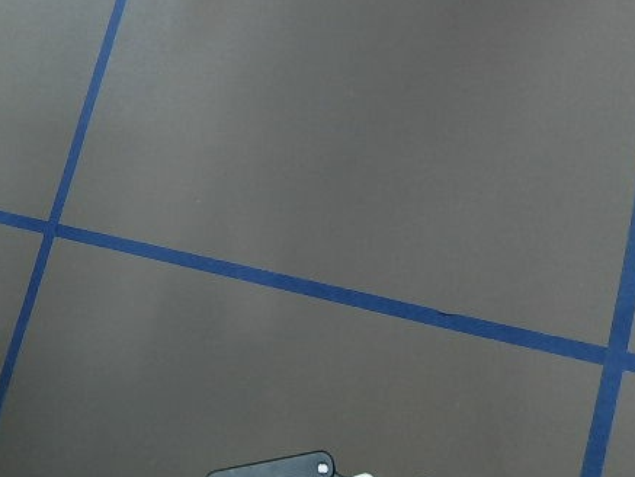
From the camera's point of view, how much farther is point column 148, row 234 than point column 484, row 415?
(A) 10 cm
(B) 14 cm
(C) 29 cm
(D) 20 cm
(A)
By how much does the camera's distance to point column 53, row 199 exceed its distance to point column 602, row 159?
(A) 20 cm
(B) 12 cm
(B)
Camera-wise, point column 41, row 121 or point column 288, row 406, which is closer?
(A) point column 41, row 121
(B) point column 288, row 406
(B)
